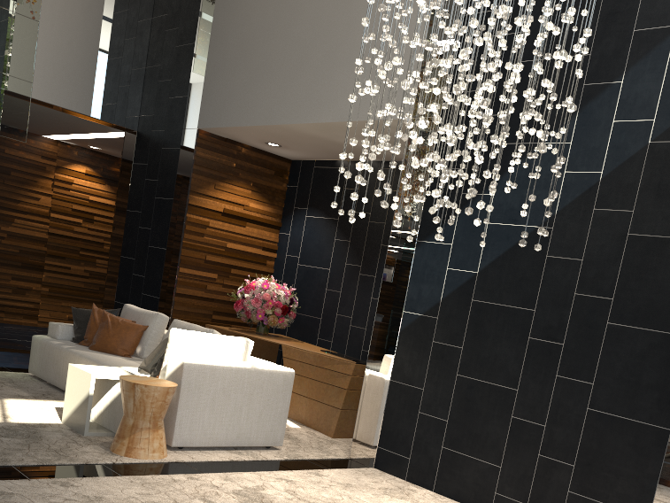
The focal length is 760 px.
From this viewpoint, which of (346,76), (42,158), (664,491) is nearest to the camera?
(664,491)

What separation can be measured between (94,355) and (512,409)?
3713 mm

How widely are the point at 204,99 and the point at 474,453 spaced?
5.17 meters

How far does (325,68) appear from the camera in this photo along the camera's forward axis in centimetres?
734

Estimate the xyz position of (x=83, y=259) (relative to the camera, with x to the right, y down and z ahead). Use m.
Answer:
(-3.95, 0.17, 12.50)

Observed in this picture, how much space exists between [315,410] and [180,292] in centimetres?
232

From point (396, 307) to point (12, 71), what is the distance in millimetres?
4520

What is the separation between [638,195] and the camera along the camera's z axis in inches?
190

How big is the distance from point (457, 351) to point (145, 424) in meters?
2.30

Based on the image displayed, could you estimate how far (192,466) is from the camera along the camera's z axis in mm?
5146

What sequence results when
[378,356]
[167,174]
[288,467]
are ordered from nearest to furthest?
[288,467]
[378,356]
[167,174]

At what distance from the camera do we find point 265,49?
26.5 ft

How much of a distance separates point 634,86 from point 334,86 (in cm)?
291

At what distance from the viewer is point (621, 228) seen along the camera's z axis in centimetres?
486

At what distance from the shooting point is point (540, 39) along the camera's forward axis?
436 cm

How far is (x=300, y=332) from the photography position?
9.03 metres

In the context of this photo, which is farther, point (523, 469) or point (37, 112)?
point (37, 112)

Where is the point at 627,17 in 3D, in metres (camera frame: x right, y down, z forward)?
(1.84, -1.43, 5.14)

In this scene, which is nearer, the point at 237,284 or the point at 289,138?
the point at 289,138

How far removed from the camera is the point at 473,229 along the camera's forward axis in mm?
5732

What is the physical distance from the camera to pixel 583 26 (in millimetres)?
5375

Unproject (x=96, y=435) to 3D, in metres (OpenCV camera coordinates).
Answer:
(-1.75, 1.33, 5.52)

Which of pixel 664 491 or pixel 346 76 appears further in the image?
pixel 346 76
